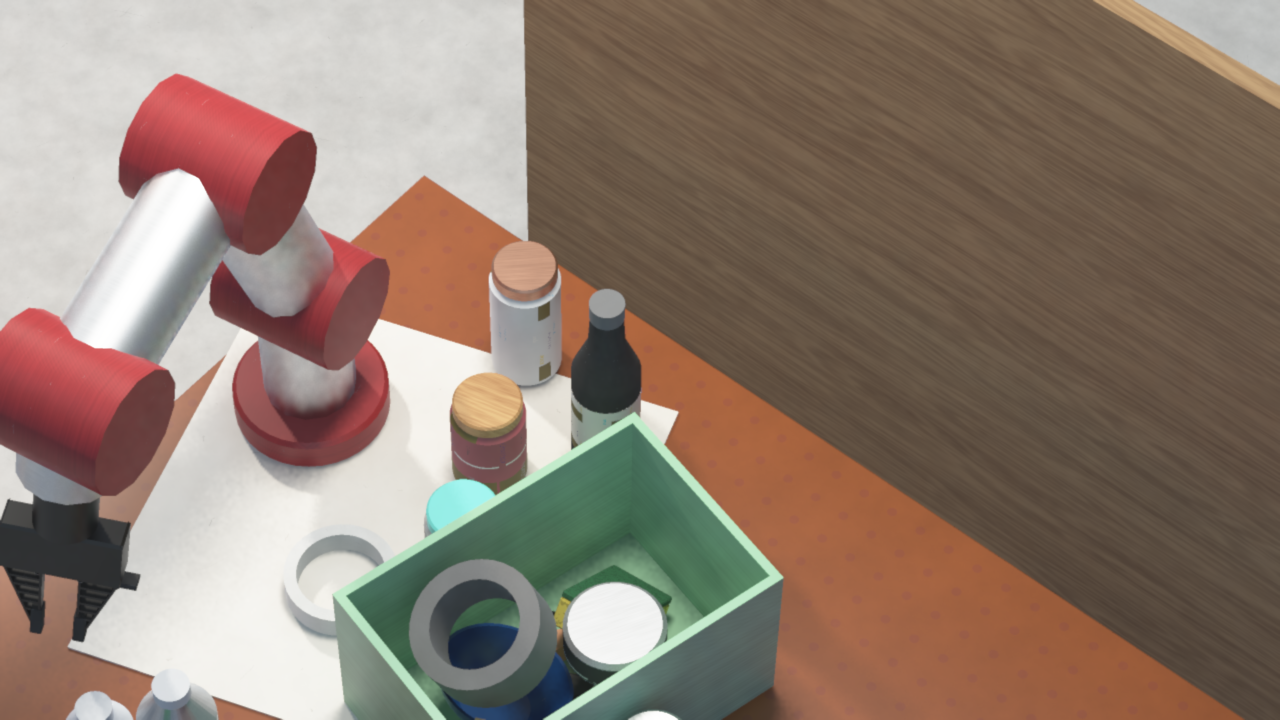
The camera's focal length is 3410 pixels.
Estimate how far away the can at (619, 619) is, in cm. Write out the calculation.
True size ≈ 8.8 cm
Opposite edges: (565, 654), (654, 597)
Apparent size = √((654 - 565)² + (654 - 597)²) = 106 px
Depth = focal length × true size / apparent size = 3410 × 8.8 / 106 = 283.1 cm
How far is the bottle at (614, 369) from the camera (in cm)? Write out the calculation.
True size ≈ 5.9 cm
Opposite edges: (571, 369), (641, 369)
Apparent size = 641 - 571 = 70 px
Depth = focal length × true size / apparent size = 3410 × 5.9 / 70 = 287.4 cm
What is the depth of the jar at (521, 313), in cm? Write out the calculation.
True size ≈ 6.1 cm
Opposite edges: (490, 313), (560, 313)
Apparent size = 560 - 490 = 70 px
Depth = focal length × true size / apparent size = 3410 × 6.1 / 70 = 297.2 cm
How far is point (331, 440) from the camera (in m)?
2.962
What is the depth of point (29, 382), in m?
2.505
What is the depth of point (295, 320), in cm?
283.4
